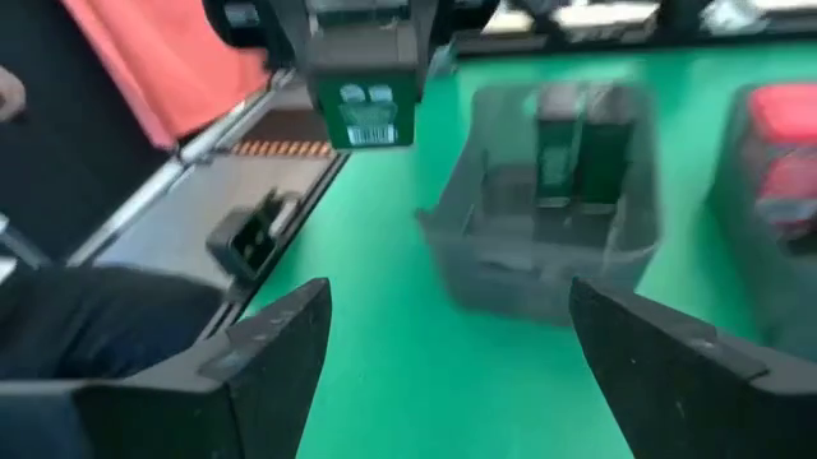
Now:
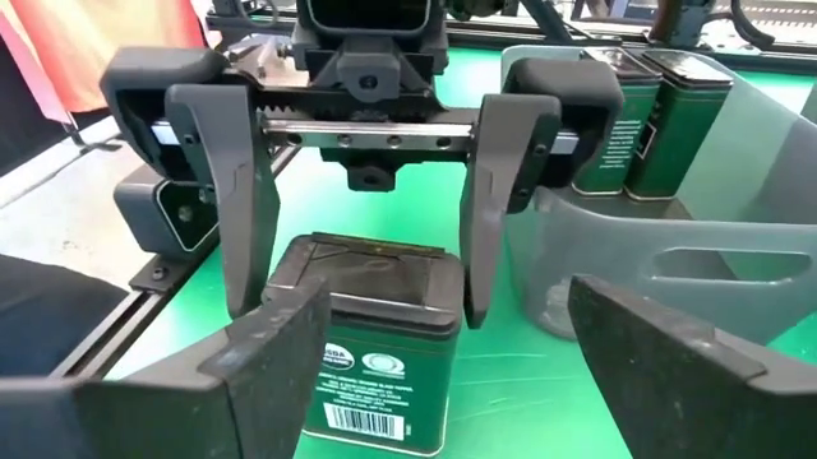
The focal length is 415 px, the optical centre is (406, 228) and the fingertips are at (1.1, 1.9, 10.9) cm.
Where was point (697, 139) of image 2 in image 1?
[617, 161]
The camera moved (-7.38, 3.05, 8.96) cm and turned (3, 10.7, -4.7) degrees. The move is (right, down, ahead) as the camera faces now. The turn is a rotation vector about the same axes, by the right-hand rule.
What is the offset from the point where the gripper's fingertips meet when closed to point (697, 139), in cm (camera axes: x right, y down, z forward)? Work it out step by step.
In image 1: (617, 161)
Lens distortion: small
Without the rotation = (617, 161) rotated by (-3, -10.7, 4.7) degrees = (530, 200)
Parallax in x = 530 - 697 = -167 px
Pixels from centre = 530 - 406 = 124 px
Depth = (focal length * move right - pixels from centre * move ahead) / parallax = (415 * (-7.38) - 124 * 8.96) / (-167) = (-3062.7 - 1111.04) / (-167) = -4173.74 / (-167) = 25.0 cm
Right of the camera: about 17.8 cm
Down from the camera: about -5.4 cm
Offset = (right, down, depth) - fingertips = (17.8, -5.4, 25.0) - (1.1, 1.9, 10.9) = (16.7, -7.3, 14.1) cm
Between the fingers? no
